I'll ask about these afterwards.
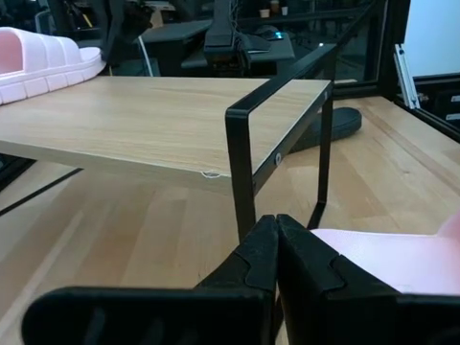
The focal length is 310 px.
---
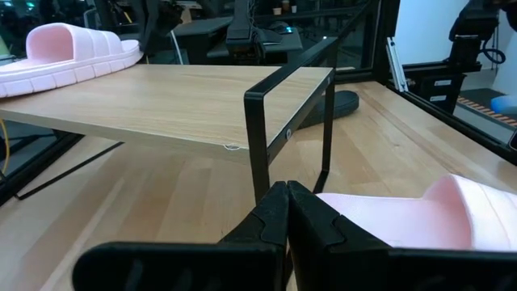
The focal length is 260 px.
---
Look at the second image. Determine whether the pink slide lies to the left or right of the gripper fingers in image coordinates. left
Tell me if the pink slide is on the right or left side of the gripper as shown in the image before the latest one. left
